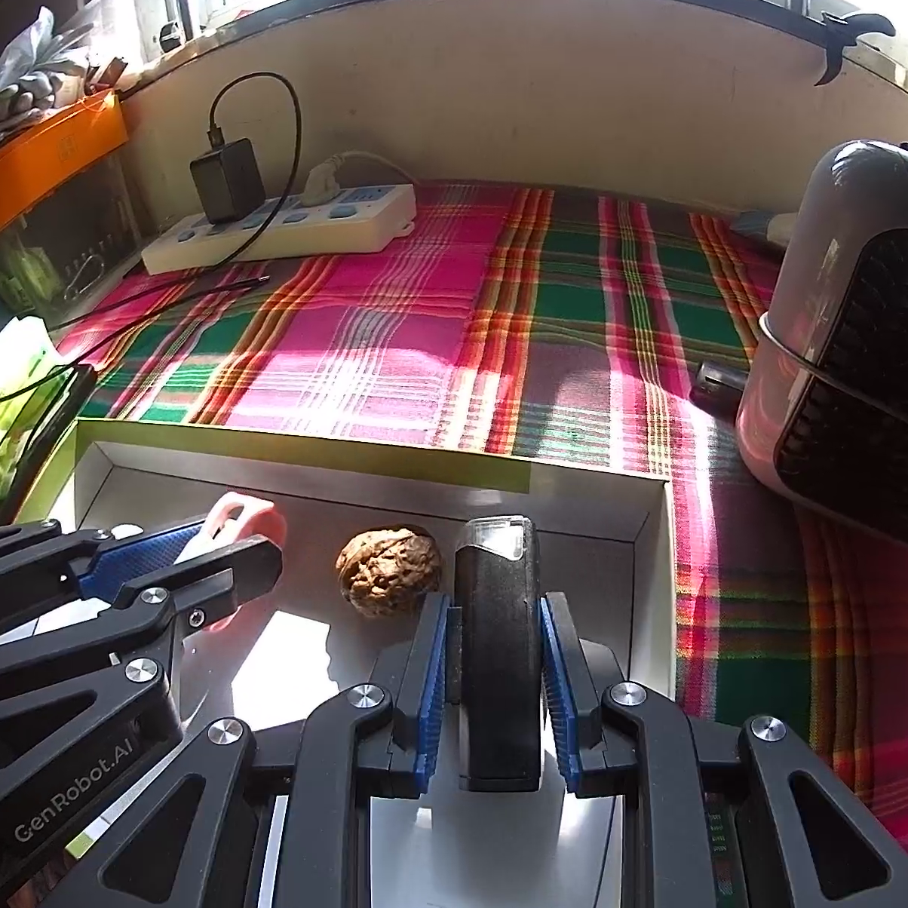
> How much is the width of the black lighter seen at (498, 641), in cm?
Maybe 2 cm.
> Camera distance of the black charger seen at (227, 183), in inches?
Somewhere near 10 in.
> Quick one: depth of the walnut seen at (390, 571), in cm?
That's 12 cm.
